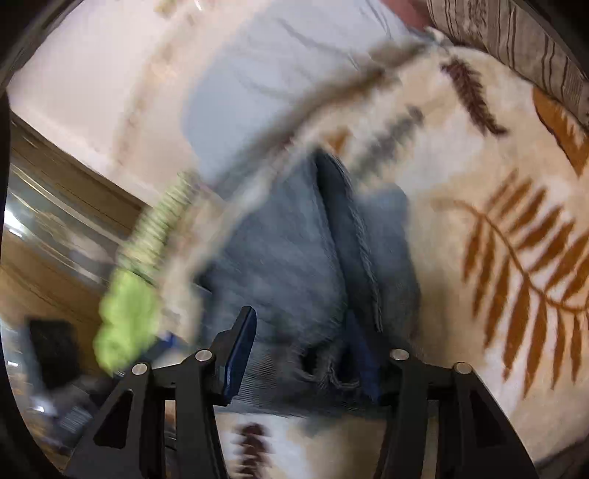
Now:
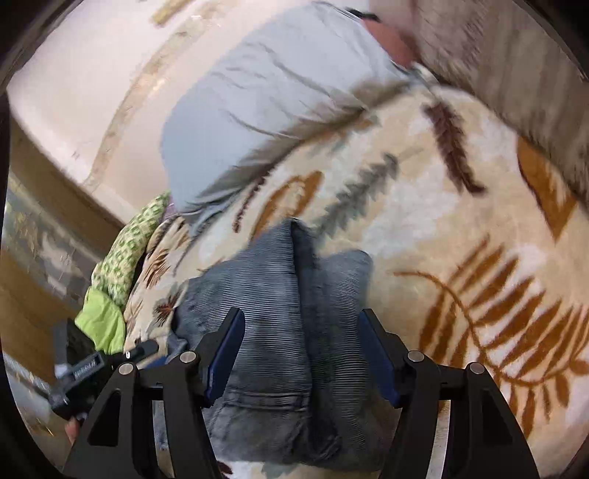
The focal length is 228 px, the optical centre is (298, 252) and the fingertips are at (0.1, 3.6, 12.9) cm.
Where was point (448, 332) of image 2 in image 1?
[489, 256]
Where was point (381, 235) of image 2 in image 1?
[414, 177]
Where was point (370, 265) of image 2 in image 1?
[407, 200]
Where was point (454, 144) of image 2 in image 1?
[473, 95]
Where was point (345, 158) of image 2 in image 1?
[370, 114]
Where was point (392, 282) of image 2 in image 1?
[430, 214]
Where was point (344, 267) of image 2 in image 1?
[380, 209]
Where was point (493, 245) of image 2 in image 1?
[522, 178]
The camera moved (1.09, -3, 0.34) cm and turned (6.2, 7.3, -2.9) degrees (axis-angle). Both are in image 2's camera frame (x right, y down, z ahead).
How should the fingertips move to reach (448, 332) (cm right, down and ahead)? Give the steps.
Same point in image 1: (489, 256)
Lens distortion: too large to triangulate
Depth by eye: about 11.7 cm
Right of the camera: about 9.7 cm
Down from the camera: about 5.1 cm
From the fingertips = (right, down, depth) - fingertips = (9.7, 5.1, 11.7) - (0.1, 3.6, 12.9) = (9.6, 1.5, -1.2) cm
Between the fingers? no
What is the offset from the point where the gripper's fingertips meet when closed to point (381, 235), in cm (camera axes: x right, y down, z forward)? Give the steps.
Same point in image 1: (414, 177)
Lens distortion: too large to triangulate
Depth by eye: about 20.3 cm
Right of the camera: about 7.7 cm
Down from the camera: about -1.6 cm
From the fingertips = (right, down, depth) - fingertips = (7.7, -1.6, 20.3) - (0.1, 3.6, 12.9) = (7.6, -5.2, 7.4) cm
Between the fingers? no
